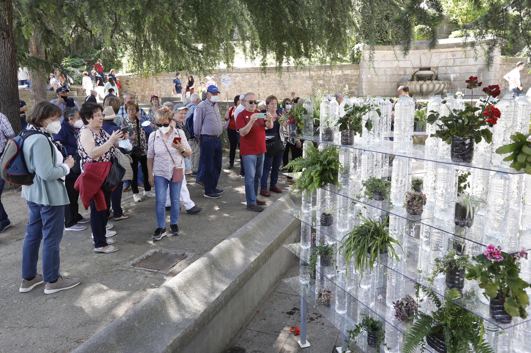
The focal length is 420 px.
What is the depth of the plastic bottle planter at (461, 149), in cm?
261.9
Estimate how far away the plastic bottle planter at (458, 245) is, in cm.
310.6
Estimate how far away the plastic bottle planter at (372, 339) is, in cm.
371.1
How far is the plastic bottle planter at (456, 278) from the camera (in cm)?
279.7
